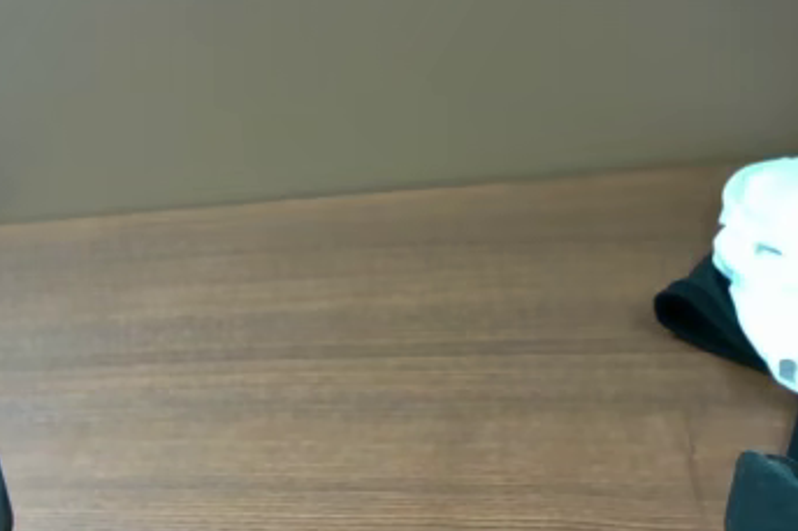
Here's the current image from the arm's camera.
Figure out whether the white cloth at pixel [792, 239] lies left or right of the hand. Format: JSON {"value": "right"}
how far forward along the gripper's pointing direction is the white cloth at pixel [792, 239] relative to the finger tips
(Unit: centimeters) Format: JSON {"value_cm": 32.6}
